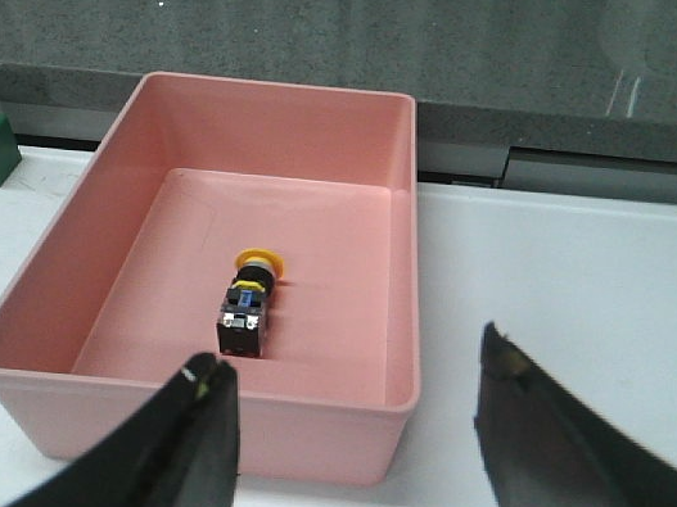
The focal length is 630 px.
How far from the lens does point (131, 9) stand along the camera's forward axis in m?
0.66

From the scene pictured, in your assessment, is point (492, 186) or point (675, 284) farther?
point (492, 186)

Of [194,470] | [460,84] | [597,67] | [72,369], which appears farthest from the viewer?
[597,67]

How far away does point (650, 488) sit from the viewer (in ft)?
0.23

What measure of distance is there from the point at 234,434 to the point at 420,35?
0.61m

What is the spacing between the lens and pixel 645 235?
587mm

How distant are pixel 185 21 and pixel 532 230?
406mm

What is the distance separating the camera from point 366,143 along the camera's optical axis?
578 millimetres

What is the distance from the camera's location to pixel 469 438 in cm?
43.3

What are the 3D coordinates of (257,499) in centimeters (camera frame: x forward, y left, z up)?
(39.7, 4.9, -15.0)

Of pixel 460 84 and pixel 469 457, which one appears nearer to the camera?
pixel 469 457

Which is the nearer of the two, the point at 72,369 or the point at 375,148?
the point at 72,369

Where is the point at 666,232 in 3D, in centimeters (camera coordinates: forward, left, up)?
(59.1, -30.5, 1.9)

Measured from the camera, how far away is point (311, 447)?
1.200ft

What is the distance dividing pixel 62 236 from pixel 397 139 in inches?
11.51

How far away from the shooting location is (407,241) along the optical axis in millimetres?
431

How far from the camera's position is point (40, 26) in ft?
2.02

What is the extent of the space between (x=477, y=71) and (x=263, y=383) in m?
0.36

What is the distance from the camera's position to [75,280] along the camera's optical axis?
1.457ft

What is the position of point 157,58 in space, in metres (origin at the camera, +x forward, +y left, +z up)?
(0.586, 0.169, 0.183)

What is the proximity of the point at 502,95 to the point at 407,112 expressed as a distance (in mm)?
101

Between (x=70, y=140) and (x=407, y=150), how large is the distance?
1.137 ft

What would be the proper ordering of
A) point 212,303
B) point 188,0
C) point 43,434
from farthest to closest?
1. point 188,0
2. point 212,303
3. point 43,434
